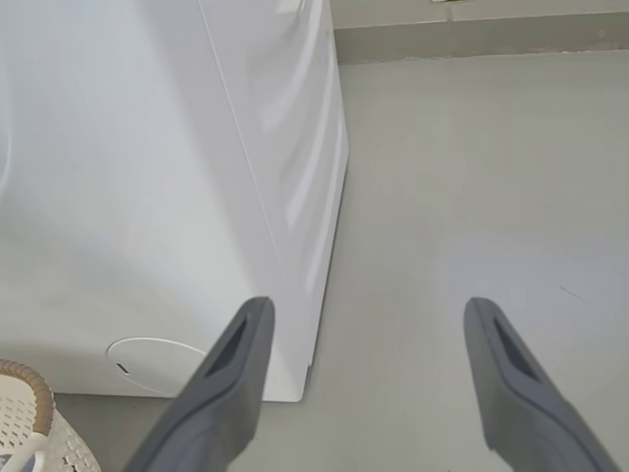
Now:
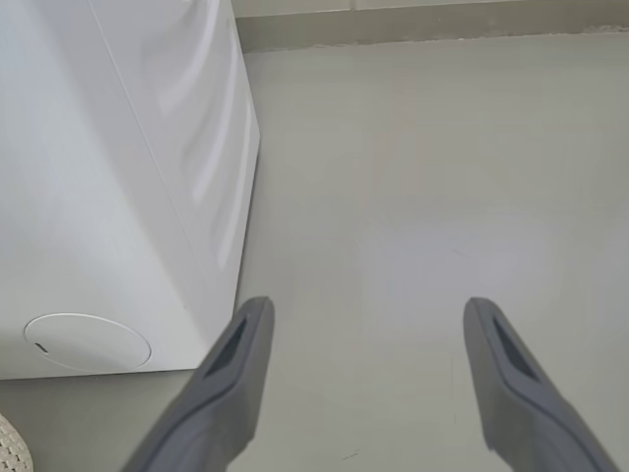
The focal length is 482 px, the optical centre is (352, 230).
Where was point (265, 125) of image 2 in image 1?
[352, 140]
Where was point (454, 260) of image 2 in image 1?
[563, 300]
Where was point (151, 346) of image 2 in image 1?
hidden
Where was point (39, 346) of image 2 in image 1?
[120, 367]
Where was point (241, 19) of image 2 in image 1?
[338, 30]
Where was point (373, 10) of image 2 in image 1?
[471, 21]
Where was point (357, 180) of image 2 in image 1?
[450, 203]
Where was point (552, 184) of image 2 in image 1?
out of view
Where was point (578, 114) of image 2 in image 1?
out of view
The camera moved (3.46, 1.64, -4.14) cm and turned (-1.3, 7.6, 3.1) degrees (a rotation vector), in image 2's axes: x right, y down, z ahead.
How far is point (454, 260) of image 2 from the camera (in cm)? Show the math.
Match in image 1: (563, 300)
Lens distortion: small
With the camera's turn undone = (563, 300) rotated by (1.3, -7.6, -3.1) degrees = (493, 277)
Disparity in x = 493 − 454 = 39 px
Pixels from centre = 493 − 352 = 141 px
Depth = (focal length × move right − pixels from centre × move ahead) ÷ disparity = (482 × 3.46 − 141 × (-4.14)) ÷ 39 = (1667.72 − (-583.74)) ÷ 39 = 2251.46 ÷ 39 = 57.7 cm
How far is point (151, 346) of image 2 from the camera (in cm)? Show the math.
Match in image 1: hidden, so can't triangulate
Depth ≈ 45.0 cm
